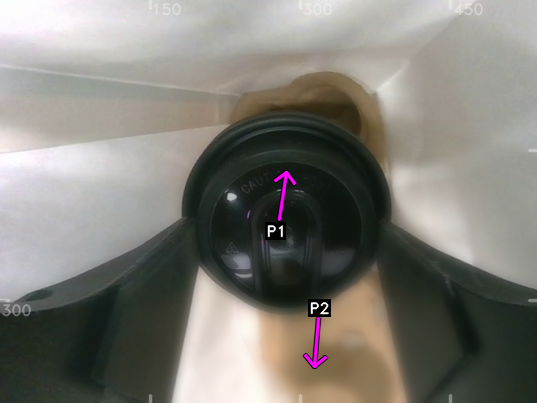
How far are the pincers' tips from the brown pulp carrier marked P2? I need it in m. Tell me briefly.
roughly 0.081 metres
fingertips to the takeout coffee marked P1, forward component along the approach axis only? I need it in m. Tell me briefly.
0.007 metres from the fingertips.
